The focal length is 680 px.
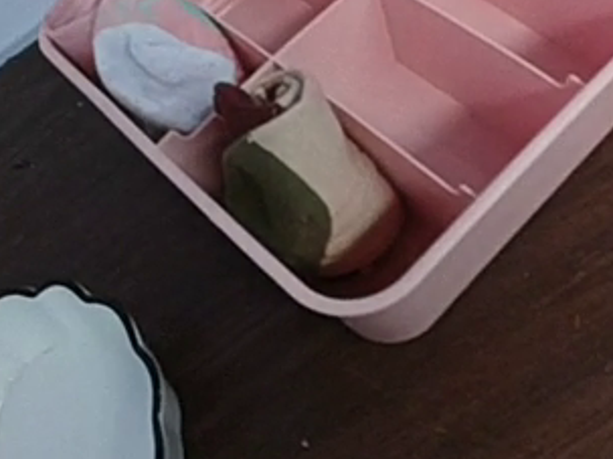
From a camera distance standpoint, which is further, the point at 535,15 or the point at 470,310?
the point at 535,15

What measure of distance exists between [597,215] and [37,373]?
0.280 metres

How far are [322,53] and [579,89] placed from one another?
11.8 cm

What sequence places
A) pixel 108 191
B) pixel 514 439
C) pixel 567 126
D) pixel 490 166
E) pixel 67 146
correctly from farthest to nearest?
pixel 67 146 → pixel 108 191 → pixel 490 166 → pixel 514 439 → pixel 567 126

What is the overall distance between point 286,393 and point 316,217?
0.093 metres

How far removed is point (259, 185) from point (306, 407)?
10.3 cm

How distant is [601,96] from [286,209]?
11.9cm

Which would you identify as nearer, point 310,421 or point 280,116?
point 280,116

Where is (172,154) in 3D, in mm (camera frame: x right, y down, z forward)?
(-53, -30, 268)

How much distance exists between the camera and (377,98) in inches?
13.12

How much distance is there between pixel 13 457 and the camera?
312 mm

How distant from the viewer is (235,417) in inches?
11.62

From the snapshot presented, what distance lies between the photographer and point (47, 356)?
323 mm

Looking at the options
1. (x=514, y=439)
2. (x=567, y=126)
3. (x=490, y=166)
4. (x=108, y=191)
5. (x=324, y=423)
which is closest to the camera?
(x=567, y=126)

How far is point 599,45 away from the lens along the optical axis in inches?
11.24

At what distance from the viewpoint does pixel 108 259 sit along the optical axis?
0.350 m

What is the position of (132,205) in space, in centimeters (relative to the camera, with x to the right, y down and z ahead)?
(-9.3, -1.4, 35.9)

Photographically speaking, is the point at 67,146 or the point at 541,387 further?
the point at 67,146

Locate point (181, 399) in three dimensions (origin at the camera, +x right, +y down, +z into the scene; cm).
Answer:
(-6.0, 7.6, 30.7)

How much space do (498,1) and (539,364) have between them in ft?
0.604

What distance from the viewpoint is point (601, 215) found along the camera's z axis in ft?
0.930

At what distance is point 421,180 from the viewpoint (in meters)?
0.249

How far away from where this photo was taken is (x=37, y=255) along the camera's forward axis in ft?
1.201
